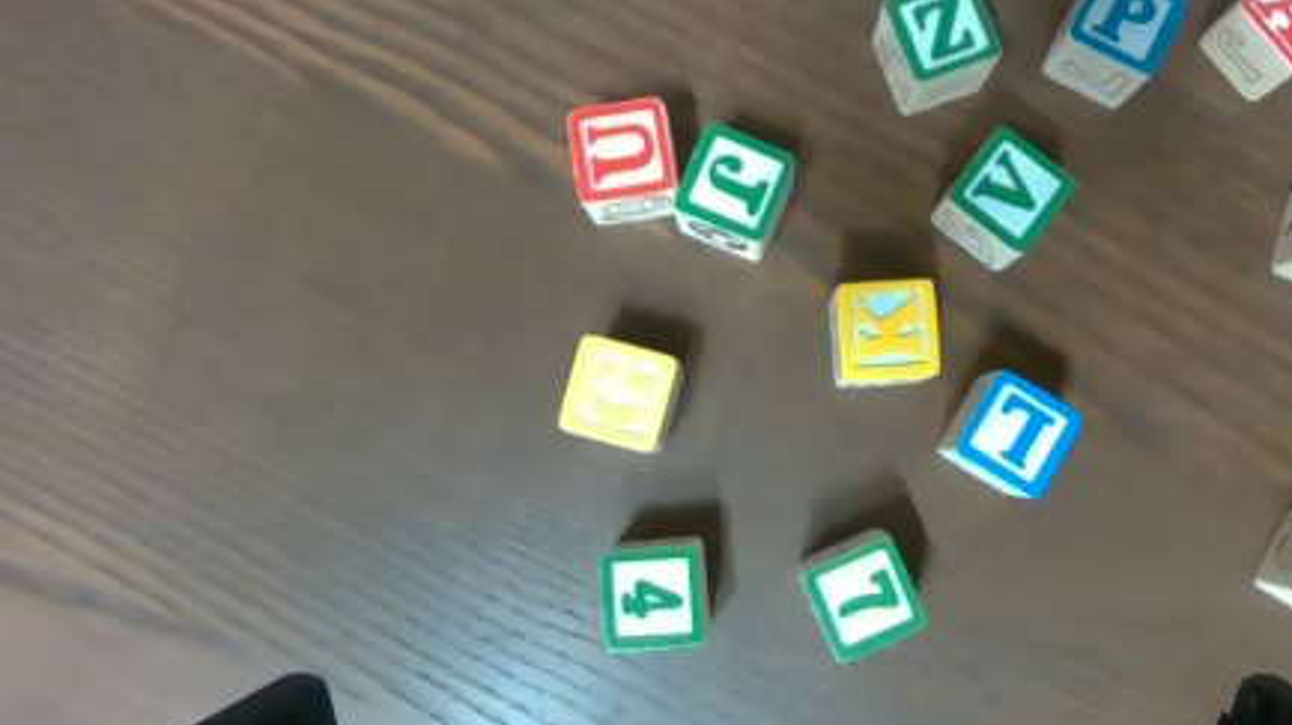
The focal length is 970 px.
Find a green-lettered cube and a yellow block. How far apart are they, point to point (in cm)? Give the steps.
Green-lettered cube: at (654, 583), depth: about 29.1 cm
Yellow block: at (622, 392), depth: about 29.4 cm
Offset across the image: about 5.8 cm
Depth offset = 29.4 - 29.1 = 0.3 cm
Total distance = sqrt(offset across the image^2 + depth offset^2) = sqrt(5.8^2 + 0.3^2) = 5.8 cm
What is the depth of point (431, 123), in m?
0.329
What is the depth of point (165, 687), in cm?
31.6
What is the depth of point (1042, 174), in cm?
30.0
